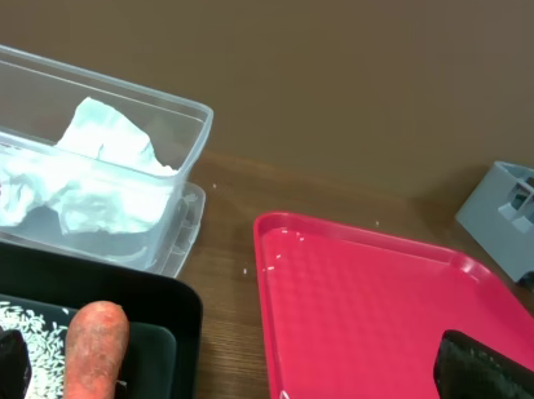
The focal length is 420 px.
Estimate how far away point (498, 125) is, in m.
0.598
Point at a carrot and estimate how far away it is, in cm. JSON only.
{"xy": [98, 327], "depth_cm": 25.2}
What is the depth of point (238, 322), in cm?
34.0
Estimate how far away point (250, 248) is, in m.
0.434
